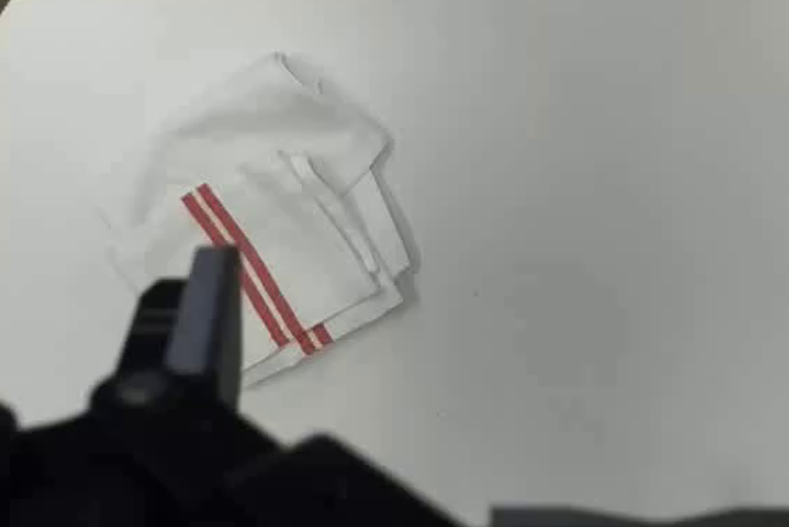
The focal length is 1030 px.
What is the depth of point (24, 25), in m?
0.813
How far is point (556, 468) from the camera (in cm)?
80.9
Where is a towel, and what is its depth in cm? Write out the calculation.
Position in the image: (296, 228)
Opposite edges: (172, 127), (383, 315)
Apparent span = sqrt((383 - 172)^2 + (315 - 127)^2) = 283 px
Actual span: about 22.0 cm
Depth = focal length * actual span / apparent span = 1030 * 22.0 / 283 = 80.1 cm
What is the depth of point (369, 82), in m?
0.770
